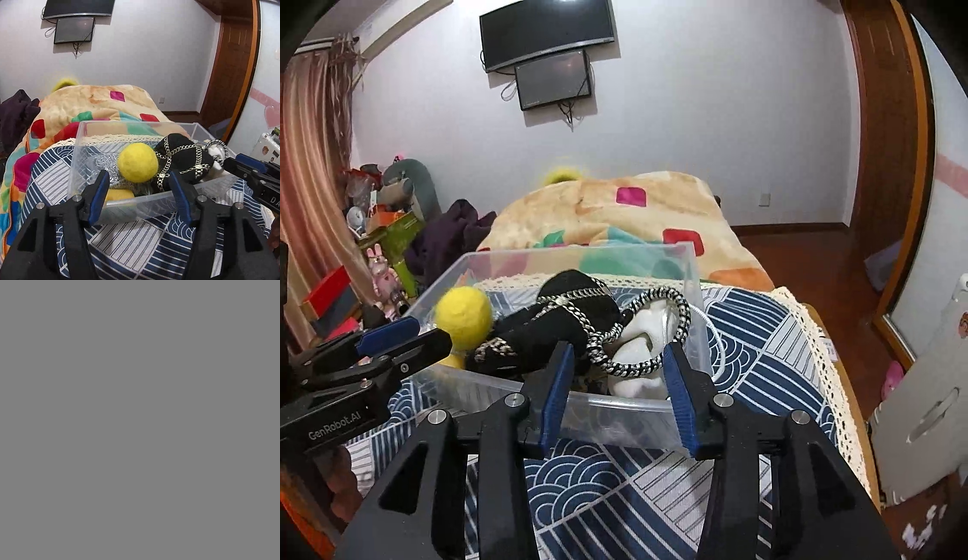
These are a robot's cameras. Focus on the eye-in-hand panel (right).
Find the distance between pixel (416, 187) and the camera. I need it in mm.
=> Close to 1260mm.
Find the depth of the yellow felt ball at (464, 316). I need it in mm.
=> Roughly 166mm from the viewpoint.
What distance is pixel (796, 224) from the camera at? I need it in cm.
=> About 158.2cm from the camera.
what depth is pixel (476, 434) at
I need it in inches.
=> Approximately 2.5in.
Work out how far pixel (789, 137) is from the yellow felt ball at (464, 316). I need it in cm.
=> It comes to 187.8cm.
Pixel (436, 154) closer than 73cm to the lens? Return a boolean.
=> False
